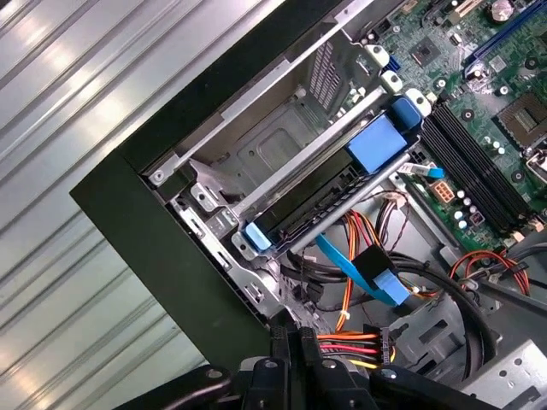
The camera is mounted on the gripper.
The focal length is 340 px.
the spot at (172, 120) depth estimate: 171mm
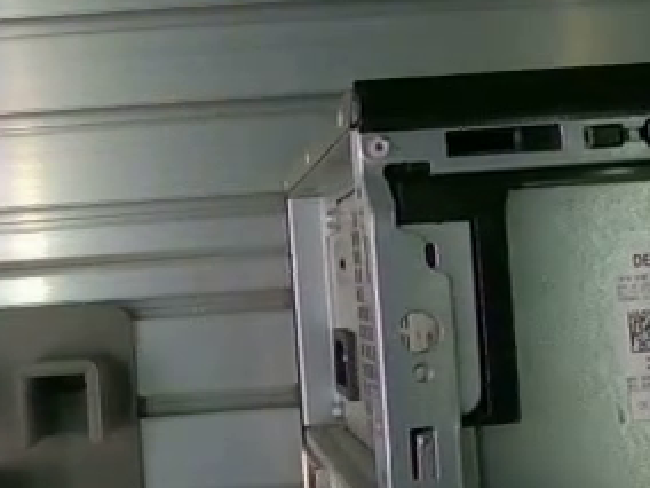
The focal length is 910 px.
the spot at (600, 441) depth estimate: 222mm
